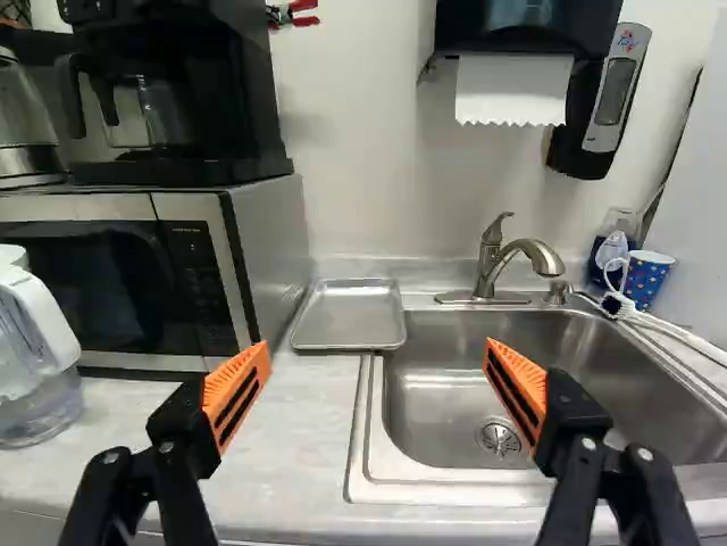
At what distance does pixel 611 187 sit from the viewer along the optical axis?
0.714 m

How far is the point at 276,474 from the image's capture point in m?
0.341

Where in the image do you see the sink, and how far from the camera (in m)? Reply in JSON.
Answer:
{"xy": [444, 398], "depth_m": 0.700}

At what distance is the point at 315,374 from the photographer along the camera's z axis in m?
0.497

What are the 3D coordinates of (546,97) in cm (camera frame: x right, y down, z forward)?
(31.8, -34.2, 49.0)

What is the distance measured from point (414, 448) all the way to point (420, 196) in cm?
61.4

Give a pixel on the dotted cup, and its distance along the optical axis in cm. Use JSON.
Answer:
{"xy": [649, 280], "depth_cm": 62.5}

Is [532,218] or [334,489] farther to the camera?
[532,218]

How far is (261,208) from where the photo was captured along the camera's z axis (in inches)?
17.51

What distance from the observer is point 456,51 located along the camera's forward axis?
0.457 metres

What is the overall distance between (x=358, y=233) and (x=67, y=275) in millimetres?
579

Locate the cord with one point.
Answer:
[621, 305]

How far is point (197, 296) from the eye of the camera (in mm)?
397

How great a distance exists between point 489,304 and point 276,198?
0.573 metres

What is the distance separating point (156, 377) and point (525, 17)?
2.823 ft

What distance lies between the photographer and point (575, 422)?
10.5 cm

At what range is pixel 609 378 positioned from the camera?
623 mm

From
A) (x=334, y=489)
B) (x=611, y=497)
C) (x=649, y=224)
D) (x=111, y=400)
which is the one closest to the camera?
(x=611, y=497)

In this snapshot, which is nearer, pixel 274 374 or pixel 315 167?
pixel 274 374

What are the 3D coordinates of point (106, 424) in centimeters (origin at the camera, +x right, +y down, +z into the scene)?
(-40.4, 21.3, 39.8)
